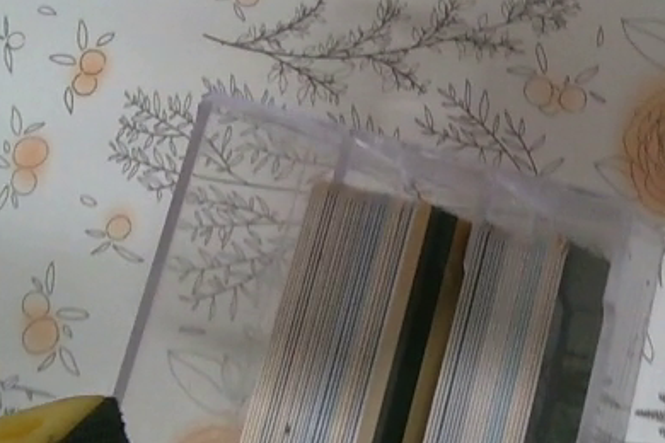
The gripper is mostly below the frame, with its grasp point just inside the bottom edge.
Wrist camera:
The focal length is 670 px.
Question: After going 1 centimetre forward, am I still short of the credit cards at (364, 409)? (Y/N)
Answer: Y.

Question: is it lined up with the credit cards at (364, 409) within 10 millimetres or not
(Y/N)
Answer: N.

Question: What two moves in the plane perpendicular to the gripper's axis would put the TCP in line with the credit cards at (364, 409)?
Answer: 9 millimetres left, then 27 millimetres down.

